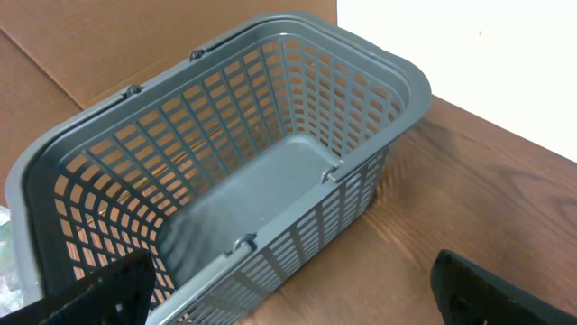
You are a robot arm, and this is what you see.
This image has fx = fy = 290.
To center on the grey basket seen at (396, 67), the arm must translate right.
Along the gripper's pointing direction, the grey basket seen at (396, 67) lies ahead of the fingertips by 0.280 m.
